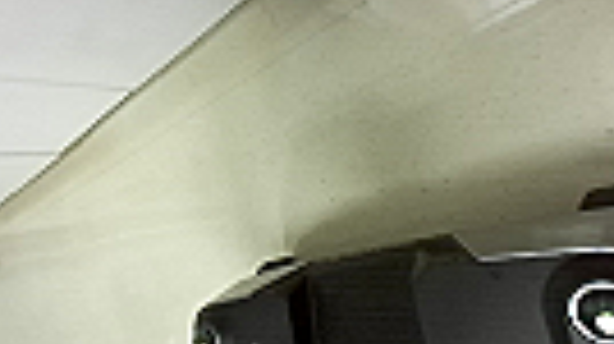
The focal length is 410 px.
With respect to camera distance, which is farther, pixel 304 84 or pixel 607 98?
pixel 304 84

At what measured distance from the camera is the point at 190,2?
2.789ft

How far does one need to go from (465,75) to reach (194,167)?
724 millimetres

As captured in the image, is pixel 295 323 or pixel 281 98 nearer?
pixel 295 323

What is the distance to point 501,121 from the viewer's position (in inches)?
25.05

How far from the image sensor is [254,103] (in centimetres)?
95.4

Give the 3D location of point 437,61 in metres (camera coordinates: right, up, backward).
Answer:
(0.218, 0.184, -0.693)

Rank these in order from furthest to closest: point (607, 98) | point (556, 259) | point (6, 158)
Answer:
point (6, 158) > point (607, 98) > point (556, 259)

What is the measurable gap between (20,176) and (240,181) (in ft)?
3.271

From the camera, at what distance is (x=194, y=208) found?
1128 mm

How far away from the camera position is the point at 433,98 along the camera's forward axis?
2.297 feet

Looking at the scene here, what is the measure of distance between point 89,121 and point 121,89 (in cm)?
21.4

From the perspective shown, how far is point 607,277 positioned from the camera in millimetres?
329

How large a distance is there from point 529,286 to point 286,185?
60.1cm

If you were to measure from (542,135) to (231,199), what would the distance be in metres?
0.697

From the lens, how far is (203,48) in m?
1.050

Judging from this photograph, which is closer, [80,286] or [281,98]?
[281,98]

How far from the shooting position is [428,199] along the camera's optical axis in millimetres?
714

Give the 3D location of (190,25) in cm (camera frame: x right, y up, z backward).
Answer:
(-25.8, 32.5, -93.8)

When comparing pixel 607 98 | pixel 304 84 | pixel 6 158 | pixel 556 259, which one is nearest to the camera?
pixel 556 259

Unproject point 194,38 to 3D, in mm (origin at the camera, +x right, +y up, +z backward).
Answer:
(-267, 317, -1011)

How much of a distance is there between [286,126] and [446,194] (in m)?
0.375

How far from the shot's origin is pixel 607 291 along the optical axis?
12.80 inches
